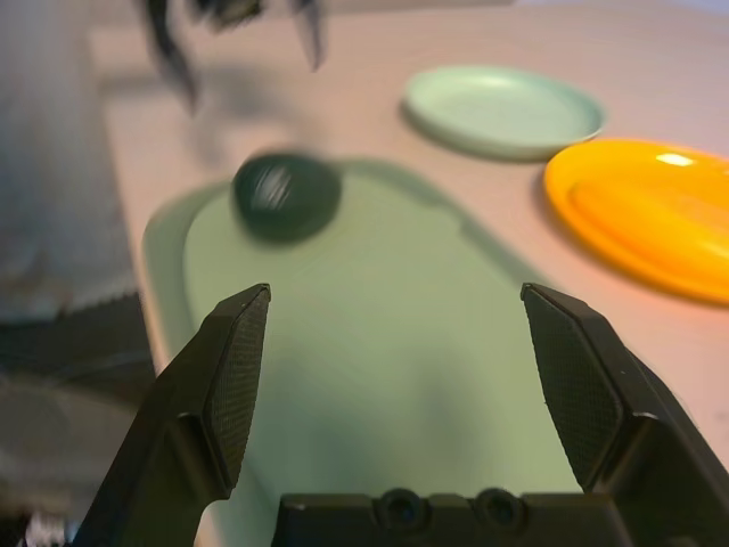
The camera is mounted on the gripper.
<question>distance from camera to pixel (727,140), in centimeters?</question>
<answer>Approx. 40.9 centimetres.</answer>
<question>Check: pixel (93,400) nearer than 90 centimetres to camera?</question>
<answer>Yep.</answer>
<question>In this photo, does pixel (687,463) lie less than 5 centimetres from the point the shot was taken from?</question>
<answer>Nope.</answer>
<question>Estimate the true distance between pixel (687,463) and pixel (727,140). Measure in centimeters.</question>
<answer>Approx. 47.0 centimetres.</answer>
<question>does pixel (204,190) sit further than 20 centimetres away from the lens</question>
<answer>Yep.</answer>
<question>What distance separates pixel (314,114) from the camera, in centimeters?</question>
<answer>Approx. 42.7 centimetres.</answer>
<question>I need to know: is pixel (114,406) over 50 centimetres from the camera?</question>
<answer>Nope.</answer>
